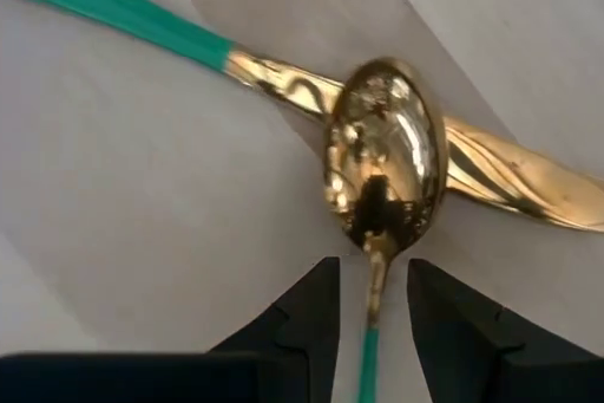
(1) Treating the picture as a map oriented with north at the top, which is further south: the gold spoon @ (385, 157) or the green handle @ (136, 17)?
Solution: the gold spoon
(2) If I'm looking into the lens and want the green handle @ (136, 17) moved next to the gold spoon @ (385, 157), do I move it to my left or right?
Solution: left
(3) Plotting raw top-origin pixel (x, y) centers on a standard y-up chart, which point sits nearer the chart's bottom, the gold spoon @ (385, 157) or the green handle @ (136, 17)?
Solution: the green handle
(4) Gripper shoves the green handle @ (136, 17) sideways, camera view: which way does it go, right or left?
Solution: left
